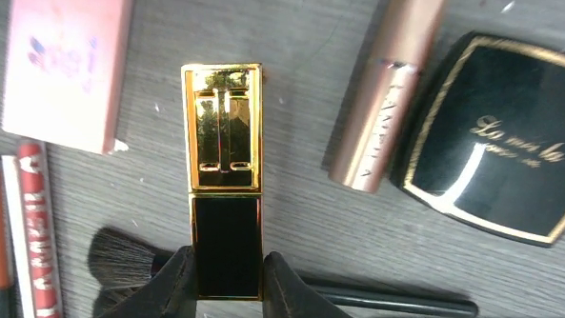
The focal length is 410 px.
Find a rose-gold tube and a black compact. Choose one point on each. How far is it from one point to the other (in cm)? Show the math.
Rose-gold tube: pixel (412, 20), depth ≈ 14.7 cm
Black compact: pixel (518, 132), depth ≈ 14.5 cm
Difference in the image plane ≈ 5.5 cm
Depth difference = 14.7 − 14.5 = 0.2 cm
Total distance = √(difference in the image plane² + depth difference²) = √(5.5² + 0.2²) = 5.5 cm
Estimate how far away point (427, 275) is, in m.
0.180
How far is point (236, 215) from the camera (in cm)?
12.8
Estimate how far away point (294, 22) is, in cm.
16.9
